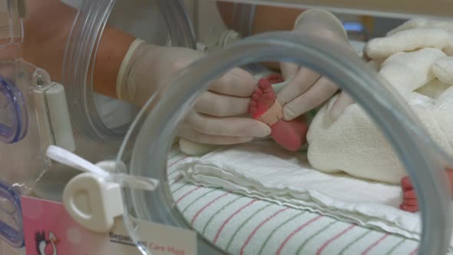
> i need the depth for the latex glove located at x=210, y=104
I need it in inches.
31.3 inches
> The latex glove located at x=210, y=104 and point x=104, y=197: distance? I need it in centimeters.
17.9 centimeters
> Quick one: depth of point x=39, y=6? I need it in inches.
31.1 inches
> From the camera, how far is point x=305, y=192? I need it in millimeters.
756 millimeters
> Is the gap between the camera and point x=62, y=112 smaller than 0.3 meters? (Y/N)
N
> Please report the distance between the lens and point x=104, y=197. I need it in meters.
0.671 meters
